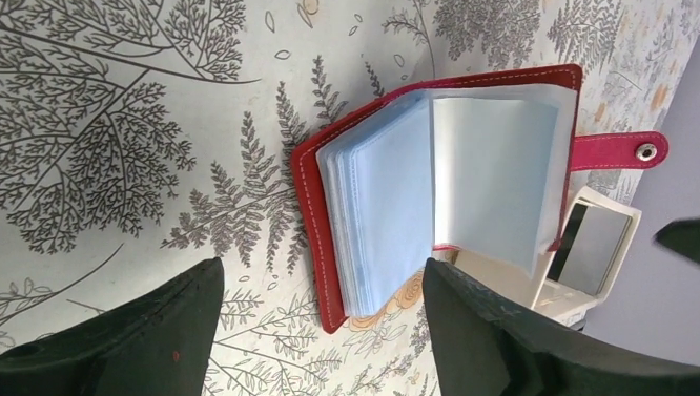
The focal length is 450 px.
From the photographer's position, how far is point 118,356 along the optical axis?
0.072m

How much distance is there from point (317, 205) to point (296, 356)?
0.276 ft

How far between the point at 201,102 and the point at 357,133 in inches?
2.50

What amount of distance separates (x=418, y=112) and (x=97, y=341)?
15.7 cm

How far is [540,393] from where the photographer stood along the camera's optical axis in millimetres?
68

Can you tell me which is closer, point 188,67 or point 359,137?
point 188,67

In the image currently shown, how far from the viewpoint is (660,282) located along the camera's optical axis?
71.5cm

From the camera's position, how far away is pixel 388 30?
0.650ft

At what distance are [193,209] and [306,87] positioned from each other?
0.063 metres

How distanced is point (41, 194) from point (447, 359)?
0.118 metres

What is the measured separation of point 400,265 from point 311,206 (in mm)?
69

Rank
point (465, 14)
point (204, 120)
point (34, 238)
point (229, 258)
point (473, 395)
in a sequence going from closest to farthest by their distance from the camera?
1. point (473, 395)
2. point (34, 238)
3. point (204, 120)
4. point (229, 258)
5. point (465, 14)

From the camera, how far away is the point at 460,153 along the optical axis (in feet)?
0.692

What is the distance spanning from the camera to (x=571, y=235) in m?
0.464

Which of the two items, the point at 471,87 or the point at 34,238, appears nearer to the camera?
the point at 34,238

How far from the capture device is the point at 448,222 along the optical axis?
23.4 cm

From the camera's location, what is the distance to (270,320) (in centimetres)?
20.0

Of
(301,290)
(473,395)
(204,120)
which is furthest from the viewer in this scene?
(301,290)

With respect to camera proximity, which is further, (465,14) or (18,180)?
(465,14)

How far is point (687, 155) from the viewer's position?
707 millimetres

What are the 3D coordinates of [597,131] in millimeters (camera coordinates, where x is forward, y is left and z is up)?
(471, -252, 67)

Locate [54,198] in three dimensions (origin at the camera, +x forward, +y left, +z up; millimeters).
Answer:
(121, 82, 0)

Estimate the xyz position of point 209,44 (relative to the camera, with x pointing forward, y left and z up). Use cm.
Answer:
(14.1, 4.4, 4.8)
